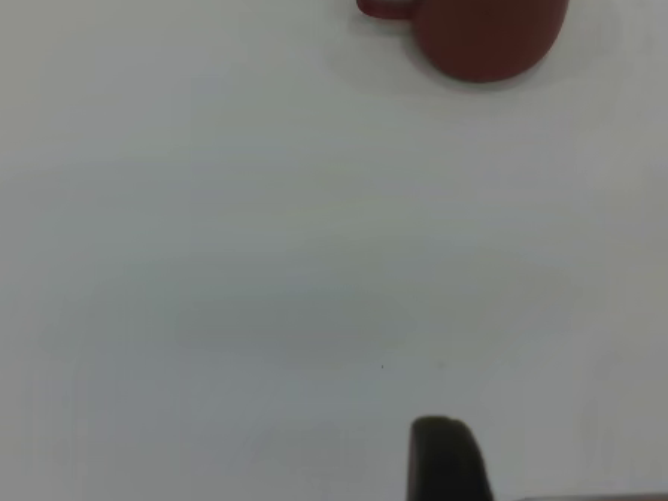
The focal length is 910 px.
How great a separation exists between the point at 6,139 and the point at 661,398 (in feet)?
1.320

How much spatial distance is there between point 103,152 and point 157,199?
47 mm

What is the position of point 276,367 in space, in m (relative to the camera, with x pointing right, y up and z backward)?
(-0.031, -0.063, -0.491)

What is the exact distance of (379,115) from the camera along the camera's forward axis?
564 mm

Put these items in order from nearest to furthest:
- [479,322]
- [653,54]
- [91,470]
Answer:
[91,470]
[479,322]
[653,54]

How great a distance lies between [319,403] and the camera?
0.482 m

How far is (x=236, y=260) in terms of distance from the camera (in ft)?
1.701

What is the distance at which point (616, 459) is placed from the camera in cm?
47.2

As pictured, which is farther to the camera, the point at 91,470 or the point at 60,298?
the point at 60,298

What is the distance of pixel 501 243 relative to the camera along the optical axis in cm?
52.6

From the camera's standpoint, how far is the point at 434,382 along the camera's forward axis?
1.601 feet

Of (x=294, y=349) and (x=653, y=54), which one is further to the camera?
(x=653, y=54)

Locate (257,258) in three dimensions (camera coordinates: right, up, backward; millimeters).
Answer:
(-44, -5, -519)

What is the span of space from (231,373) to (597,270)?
0.693 ft

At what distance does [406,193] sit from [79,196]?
0.193 metres

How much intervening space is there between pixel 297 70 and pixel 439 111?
0.092 m

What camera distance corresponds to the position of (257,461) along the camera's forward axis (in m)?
0.468

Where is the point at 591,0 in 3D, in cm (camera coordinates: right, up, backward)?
(16.5, 16.1, -60.4)

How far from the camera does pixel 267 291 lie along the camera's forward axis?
0.510m

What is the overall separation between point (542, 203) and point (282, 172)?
0.501 feet

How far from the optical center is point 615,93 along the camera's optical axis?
0.572m

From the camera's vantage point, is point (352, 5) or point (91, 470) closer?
point (91, 470)

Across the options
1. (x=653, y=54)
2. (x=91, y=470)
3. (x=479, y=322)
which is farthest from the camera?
(x=653, y=54)
